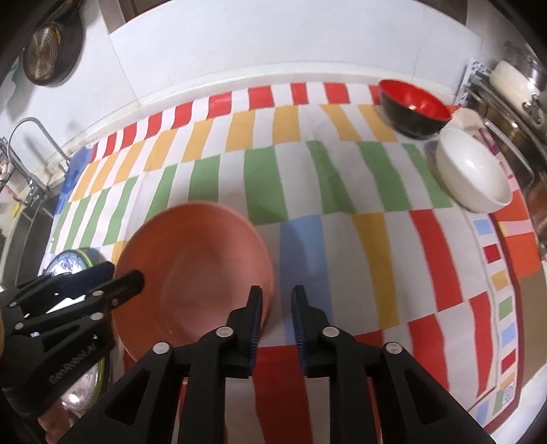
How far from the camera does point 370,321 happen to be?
0.489 feet

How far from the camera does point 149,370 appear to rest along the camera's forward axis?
0.05 m

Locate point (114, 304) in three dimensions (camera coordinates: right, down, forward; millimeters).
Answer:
(-101, 43, 97)

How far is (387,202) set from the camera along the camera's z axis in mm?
201

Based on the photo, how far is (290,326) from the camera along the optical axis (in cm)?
15.6

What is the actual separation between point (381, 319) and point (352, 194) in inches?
4.97

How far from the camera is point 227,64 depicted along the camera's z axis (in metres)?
0.28

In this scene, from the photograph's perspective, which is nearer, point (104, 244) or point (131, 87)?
point (104, 244)

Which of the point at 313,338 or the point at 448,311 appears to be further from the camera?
the point at 448,311

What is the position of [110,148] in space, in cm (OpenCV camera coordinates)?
(-36.6, -19.1, 32.5)

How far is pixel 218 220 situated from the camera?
156 millimetres

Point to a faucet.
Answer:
(39, 186)

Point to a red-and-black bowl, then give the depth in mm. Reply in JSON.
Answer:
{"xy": [414, 106], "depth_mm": 243}

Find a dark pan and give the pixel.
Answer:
[48, 55]

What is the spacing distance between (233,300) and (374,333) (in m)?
0.12

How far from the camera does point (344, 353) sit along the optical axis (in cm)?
6.3

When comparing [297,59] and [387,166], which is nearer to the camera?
[387,166]

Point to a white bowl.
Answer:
(472, 174)

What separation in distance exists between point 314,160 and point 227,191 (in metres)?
0.11

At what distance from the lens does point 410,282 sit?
0.526 ft

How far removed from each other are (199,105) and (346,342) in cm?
40.6
